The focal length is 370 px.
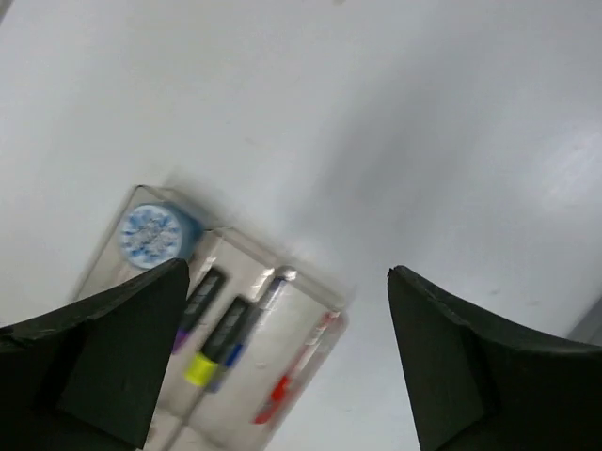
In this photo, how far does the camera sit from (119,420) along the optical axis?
0.318 ft

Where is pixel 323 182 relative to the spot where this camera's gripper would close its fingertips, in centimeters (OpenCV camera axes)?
(2.9, -6.5, 23.6)

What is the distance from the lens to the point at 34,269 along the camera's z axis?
42.3 cm

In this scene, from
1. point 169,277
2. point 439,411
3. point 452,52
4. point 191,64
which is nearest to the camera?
point 439,411

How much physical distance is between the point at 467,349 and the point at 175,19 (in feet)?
1.415

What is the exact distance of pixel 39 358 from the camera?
0.220 ft

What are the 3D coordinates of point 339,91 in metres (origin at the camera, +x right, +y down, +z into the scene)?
(0.039, -0.141, 0.377)

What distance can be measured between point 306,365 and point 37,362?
0.361 m

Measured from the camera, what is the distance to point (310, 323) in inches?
15.65

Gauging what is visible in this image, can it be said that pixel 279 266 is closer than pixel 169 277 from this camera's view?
No

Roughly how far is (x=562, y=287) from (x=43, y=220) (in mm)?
566

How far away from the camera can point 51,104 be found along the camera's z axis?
0.407m

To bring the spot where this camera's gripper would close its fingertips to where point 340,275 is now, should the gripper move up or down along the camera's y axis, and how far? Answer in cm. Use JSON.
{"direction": "down", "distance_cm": 3.3}

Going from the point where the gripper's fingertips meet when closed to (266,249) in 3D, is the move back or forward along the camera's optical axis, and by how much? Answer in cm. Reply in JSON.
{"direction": "forward", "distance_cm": 24.7}

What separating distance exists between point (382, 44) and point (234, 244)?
256mm

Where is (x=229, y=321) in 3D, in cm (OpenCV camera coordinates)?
(-7.7, 10.1, 40.1)

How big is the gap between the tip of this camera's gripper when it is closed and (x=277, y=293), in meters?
0.255

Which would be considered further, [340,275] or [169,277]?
[340,275]

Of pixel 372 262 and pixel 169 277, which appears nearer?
pixel 169 277

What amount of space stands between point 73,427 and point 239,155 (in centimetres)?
33.6

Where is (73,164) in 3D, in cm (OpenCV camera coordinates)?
(-25.4, -7.2, 41.0)

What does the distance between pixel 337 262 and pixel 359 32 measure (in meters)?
0.236

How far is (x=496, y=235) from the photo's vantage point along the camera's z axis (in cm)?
37.3

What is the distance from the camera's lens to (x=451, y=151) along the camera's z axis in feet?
1.218

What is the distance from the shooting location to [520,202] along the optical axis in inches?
14.52

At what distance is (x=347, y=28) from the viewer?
37.2cm

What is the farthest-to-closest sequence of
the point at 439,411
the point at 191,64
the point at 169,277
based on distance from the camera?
the point at 191,64 > the point at 169,277 > the point at 439,411
